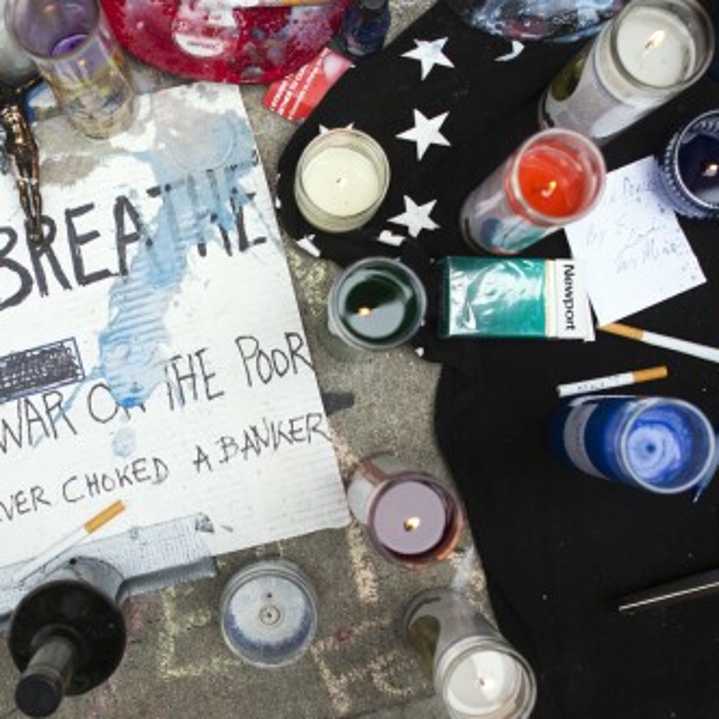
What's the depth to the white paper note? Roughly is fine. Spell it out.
seventy-three centimetres
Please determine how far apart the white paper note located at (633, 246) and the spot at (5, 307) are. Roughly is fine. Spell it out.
forty-two centimetres
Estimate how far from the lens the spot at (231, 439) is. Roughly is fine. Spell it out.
seventy-four centimetres
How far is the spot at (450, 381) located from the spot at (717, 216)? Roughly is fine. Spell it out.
twenty centimetres
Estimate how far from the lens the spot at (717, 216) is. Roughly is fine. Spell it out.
seventy-two centimetres
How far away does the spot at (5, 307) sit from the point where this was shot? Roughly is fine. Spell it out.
seventy-four centimetres
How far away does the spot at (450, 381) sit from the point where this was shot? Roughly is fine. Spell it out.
seventy-four centimetres
